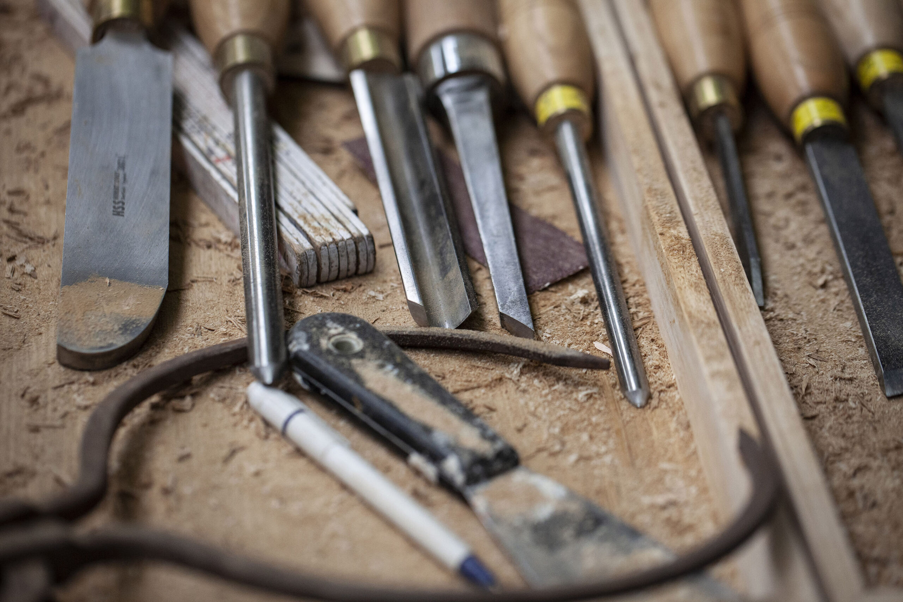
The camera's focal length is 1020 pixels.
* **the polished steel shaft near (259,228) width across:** 0.015 metres
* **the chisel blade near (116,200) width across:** 0.043 metres
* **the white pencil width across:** 0.010 metres
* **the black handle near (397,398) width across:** 0.028 metres
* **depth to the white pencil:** 0.352 metres
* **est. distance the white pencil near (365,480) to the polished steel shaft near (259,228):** 0.126 metres
